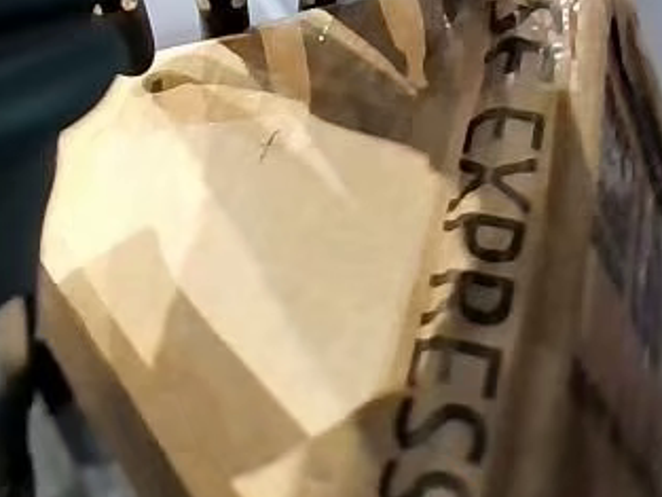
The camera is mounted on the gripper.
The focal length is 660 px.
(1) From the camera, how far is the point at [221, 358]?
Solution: 95 millimetres
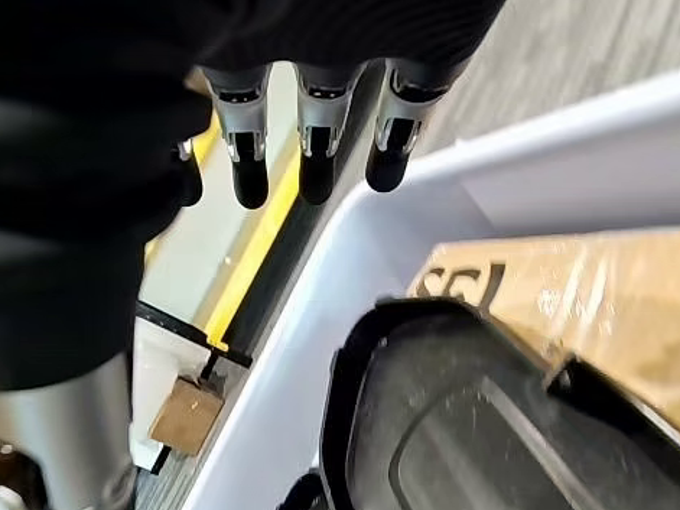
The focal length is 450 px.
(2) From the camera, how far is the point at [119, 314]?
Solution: 60 millimetres
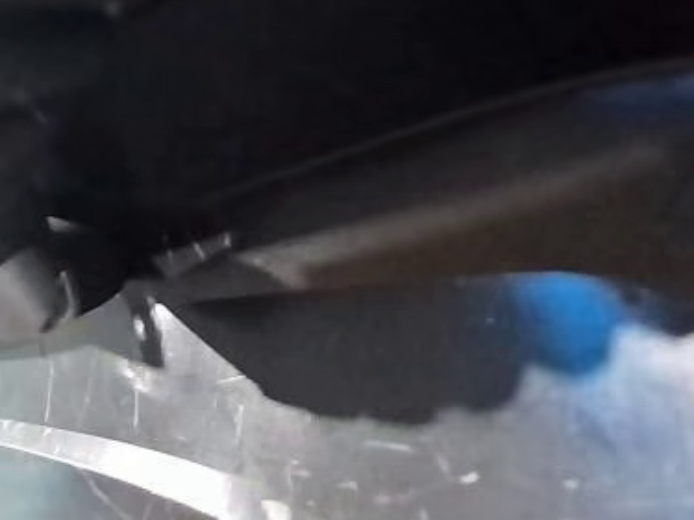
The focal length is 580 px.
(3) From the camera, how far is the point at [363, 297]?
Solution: 100 millimetres
